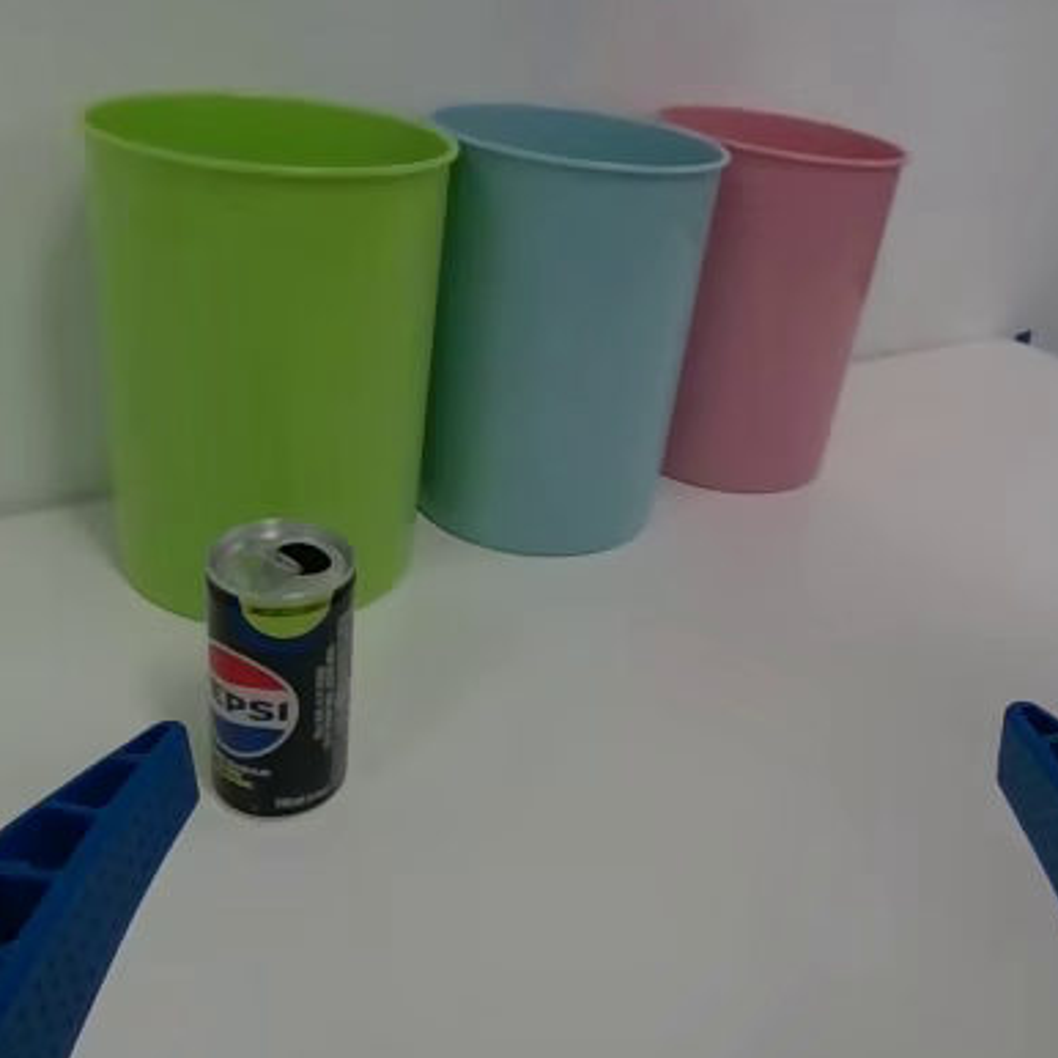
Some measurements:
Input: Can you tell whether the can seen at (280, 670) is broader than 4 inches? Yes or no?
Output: No.
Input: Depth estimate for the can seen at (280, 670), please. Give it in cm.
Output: 37.9
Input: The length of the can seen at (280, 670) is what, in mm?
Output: 111
